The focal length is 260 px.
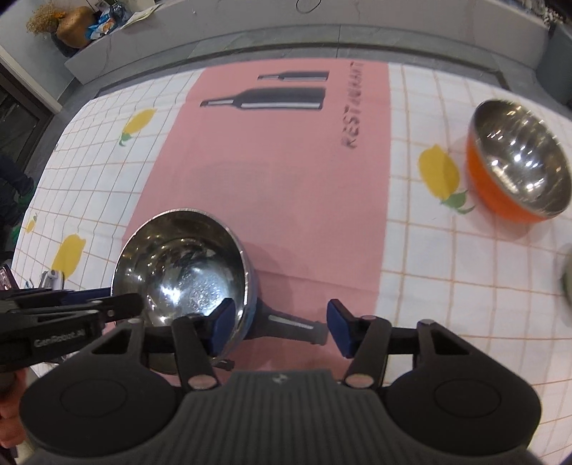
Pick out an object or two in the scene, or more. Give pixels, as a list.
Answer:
- orange bowl (518,161)

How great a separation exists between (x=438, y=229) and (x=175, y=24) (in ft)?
5.479

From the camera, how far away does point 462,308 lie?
0.200 meters

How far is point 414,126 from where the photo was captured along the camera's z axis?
26.6cm

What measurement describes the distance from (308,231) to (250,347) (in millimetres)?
123

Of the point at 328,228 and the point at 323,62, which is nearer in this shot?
the point at 328,228

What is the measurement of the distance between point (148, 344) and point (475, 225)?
0.284 meters

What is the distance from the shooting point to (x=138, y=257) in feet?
0.707

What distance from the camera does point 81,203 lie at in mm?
354

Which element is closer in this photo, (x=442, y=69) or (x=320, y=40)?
(x=442, y=69)

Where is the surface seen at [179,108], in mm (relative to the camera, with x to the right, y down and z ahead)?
(-160, -207, 361)

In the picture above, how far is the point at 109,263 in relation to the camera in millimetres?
300

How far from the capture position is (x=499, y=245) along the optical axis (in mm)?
206

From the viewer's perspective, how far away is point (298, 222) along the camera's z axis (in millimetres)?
260

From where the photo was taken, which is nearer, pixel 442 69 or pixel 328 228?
pixel 328 228

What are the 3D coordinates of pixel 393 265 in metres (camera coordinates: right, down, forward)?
(0.101, 0.023, 0.228)

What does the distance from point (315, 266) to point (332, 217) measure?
51 millimetres

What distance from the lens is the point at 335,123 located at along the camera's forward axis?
0.288 m
